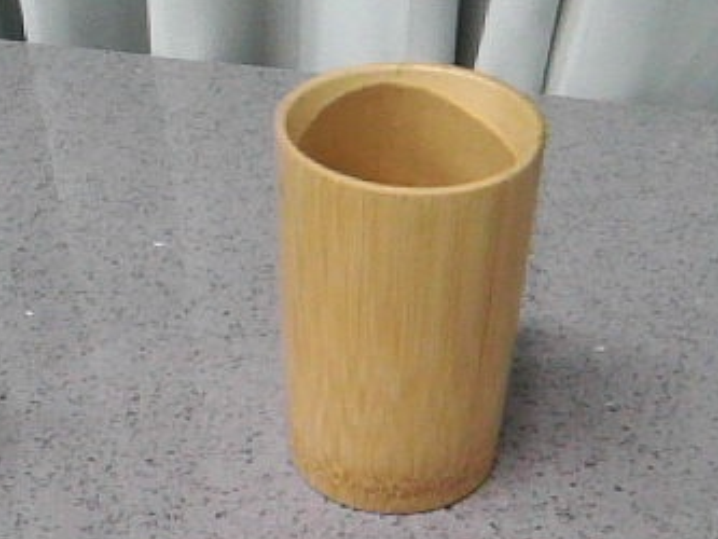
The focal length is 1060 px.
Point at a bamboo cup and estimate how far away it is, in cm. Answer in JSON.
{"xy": [408, 164], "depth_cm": 35.0}
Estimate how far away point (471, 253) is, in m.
0.294
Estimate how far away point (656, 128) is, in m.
0.573
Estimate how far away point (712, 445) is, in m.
0.390
